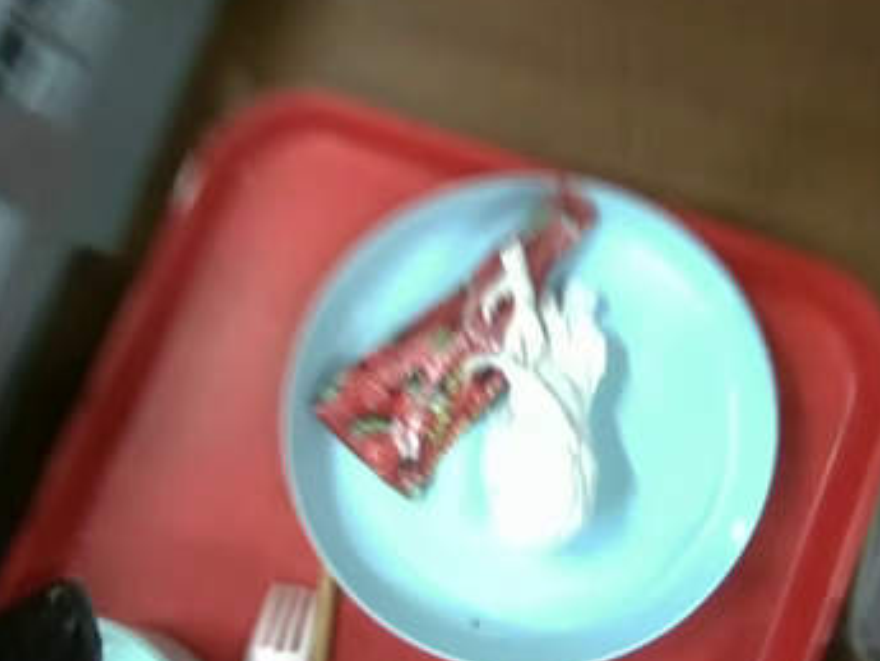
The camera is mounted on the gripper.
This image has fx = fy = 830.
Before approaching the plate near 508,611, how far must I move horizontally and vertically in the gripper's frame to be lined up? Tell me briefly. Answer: Shift 0.005m to the right and 0.160m down.
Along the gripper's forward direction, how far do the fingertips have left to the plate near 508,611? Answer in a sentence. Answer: The forward distance from the fingertips along the tool axis to the plate near 508,611 is 0.168m.
